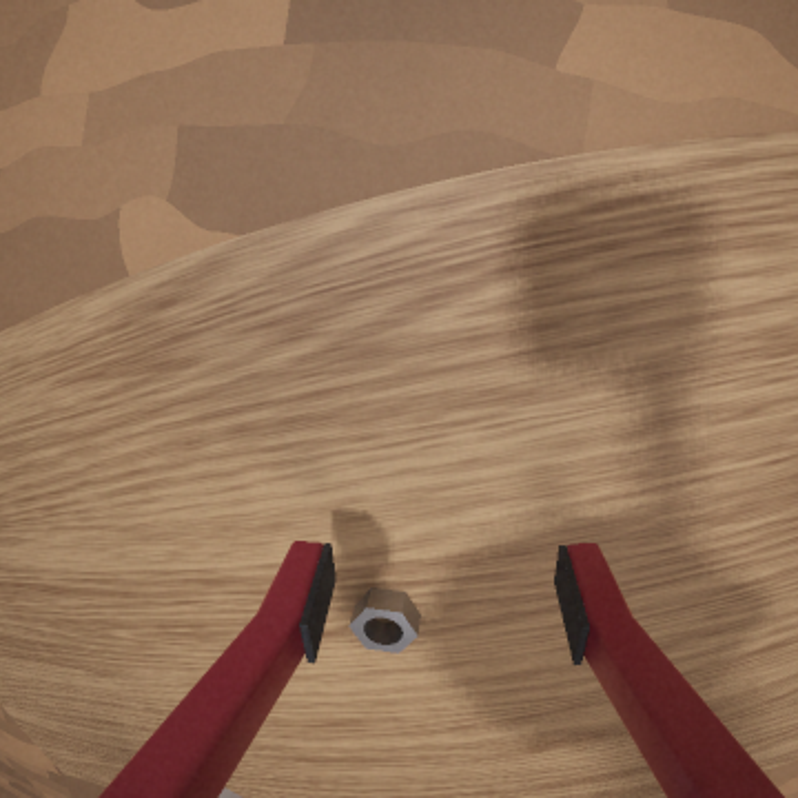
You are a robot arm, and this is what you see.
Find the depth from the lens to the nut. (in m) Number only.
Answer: 0.173
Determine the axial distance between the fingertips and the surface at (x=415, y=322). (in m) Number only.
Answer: 0.024
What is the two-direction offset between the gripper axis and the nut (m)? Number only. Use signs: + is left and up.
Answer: [0.022, -0.046]
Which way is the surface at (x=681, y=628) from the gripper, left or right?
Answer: right
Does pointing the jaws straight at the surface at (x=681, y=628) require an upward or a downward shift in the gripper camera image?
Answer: down
